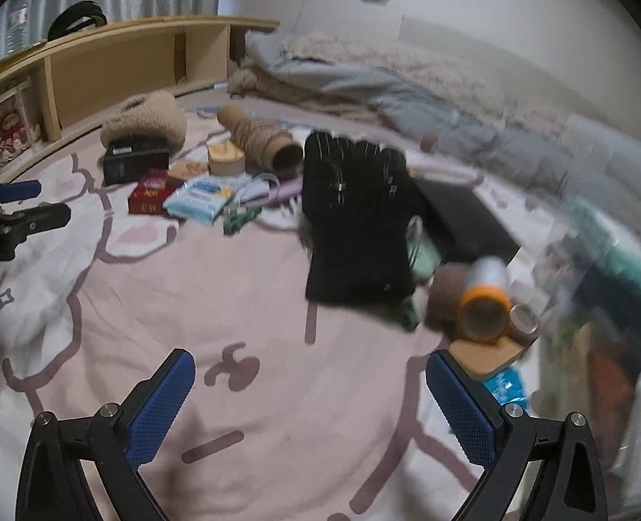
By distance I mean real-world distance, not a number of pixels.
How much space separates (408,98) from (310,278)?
610 millimetres

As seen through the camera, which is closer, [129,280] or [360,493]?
[360,493]

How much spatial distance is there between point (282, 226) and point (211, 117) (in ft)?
1.255

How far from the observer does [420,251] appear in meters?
0.234

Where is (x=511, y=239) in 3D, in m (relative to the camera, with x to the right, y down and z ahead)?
(0.197, -0.024, 0.231)

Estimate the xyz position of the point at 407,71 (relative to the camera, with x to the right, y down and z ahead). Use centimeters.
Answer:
(22.9, -49.5, 56.1)

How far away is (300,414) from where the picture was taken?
0.445 ft

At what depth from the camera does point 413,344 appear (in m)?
0.181

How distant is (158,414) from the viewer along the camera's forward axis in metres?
0.068

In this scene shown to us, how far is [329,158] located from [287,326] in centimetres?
20.1

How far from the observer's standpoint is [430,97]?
55.6 centimetres

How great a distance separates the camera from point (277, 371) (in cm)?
15.5

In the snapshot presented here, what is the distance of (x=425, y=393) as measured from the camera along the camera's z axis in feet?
0.499

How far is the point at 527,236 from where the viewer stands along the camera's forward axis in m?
0.296

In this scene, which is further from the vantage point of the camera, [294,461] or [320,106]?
[320,106]

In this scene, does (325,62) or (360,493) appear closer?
(360,493)

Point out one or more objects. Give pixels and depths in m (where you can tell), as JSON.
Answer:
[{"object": "black notebook", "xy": [464, 221], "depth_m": 0.234}, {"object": "orange-capped tube", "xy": [484, 300], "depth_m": 0.165}, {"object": "clear plastic bin", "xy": [597, 278]}]

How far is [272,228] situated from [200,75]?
1065mm
